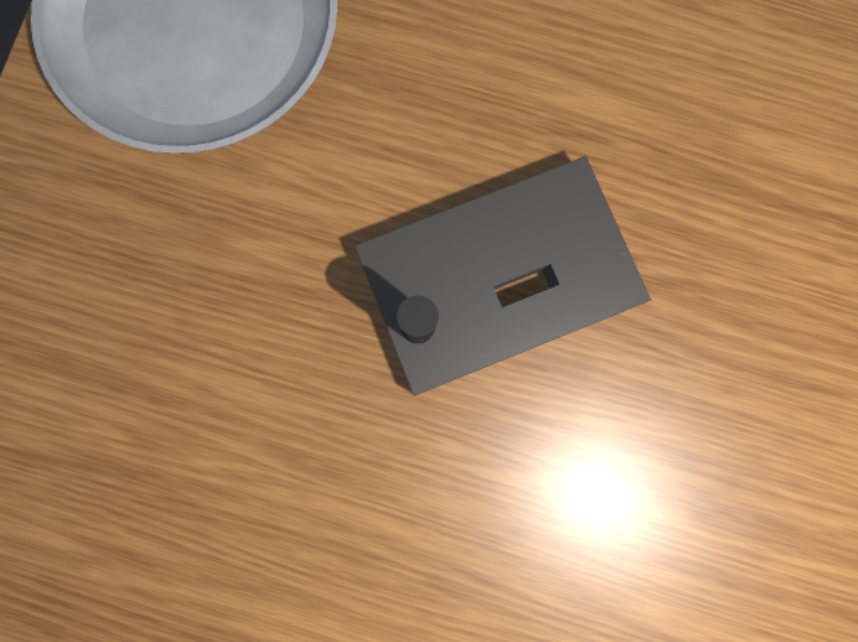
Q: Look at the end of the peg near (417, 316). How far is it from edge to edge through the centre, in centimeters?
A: 2
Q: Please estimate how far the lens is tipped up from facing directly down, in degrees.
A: 5
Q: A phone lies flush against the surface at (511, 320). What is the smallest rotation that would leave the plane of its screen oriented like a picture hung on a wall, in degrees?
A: 90
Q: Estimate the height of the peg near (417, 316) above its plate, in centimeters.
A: 6
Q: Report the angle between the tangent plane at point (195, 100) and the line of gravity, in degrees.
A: 90
